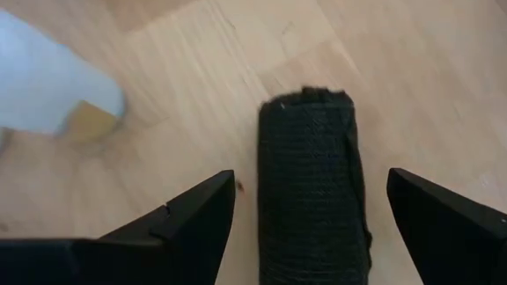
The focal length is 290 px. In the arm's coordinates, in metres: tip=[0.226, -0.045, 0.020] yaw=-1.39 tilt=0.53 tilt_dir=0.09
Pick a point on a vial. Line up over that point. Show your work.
Vial: pixel (48, 86)
Spot straight below the gripper: (310, 182)
Offset right in the image ≈ -0.083 m
Offset up in the image ≈ 0.029 m
Image right, in the arm's axes = (cos(yaw), sin(yaw)) = (cos(-1.39), sin(-1.39)) = (0.180, -0.984)
Image up, in the arm's axes = (-sin(yaw), cos(yaw)) = (0.984, 0.180)
Move = offset right × image right + offset up × image up = -0.083 × (0.180, -0.984) + 0.029 × (0.984, 0.180) = (0.014, 0.087) m
Goal = tip + move = (0.226, -0.045) + (0.014, 0.087) = (0.240, 0.042) m
Length of the move = √(0.014² + 0.087²) = 0.088 m
Lined up before moving (within 0.02 m)? 0.088 ≥ 0.02, so no
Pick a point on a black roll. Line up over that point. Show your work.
Black roll: pixel (310, 191)
Spot straight below the gripper: (310, 182)
Offset right in the image ≈ 0.000 m
Offset up in the image ≈ -0.003 m
Image right, in the arm's axes = (cos(yaw), sin(yaw)) = (cos(-1.39), sin(-1.39)) = (0.180, -0.984)
Image up, in the arm's axes = (-sin(yaw), cos(yaw)) = (0.984, 0.180)
Move = offset right × image right + offset up × image up = 0.000 × (0.180, -0.984) + (-0.003) × (0.984, 0.180) = (-0.003, -0.001) m
Goal = tip + move = (0.226, -0.045) + (-0.003, -0.001) = (0.223, -0.046) m
Length of the move = √((-0.003)² + (-0.001)²) = 0.003 m
Lined up before moving (within 0.02 m)? 0.003 < 0.02, so yes
